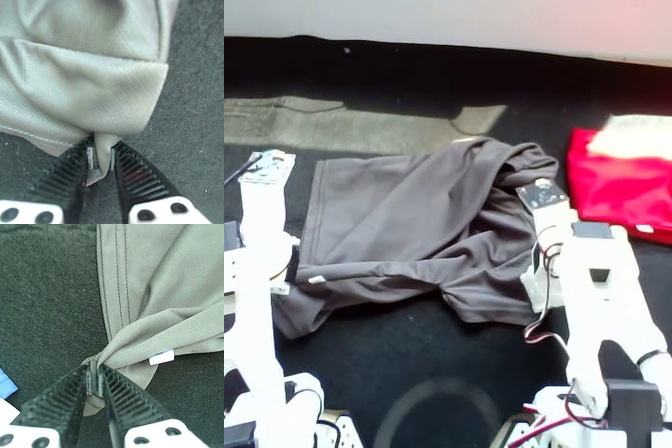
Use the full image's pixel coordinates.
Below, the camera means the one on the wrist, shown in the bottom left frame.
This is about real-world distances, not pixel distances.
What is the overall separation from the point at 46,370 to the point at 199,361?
0.431 feet

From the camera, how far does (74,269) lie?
15.9 centimetres

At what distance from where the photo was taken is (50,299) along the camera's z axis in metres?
0.166

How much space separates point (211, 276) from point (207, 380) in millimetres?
89

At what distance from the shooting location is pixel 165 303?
0.501 ft

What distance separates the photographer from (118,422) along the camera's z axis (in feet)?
0.279

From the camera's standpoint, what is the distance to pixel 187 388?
187 millimetres

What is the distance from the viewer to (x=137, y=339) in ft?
0.490

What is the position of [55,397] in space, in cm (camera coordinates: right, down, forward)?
(-2.6, 2.8, 9.8)

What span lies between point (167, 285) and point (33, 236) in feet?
0.333

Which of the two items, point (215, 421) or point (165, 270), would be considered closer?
point (165, 270)

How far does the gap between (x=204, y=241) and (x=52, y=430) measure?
5.66 inches

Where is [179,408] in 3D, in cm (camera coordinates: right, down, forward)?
(6.2, 6.6, 19.4)

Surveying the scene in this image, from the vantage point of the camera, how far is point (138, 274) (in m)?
0.150

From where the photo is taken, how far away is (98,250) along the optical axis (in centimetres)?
15.1
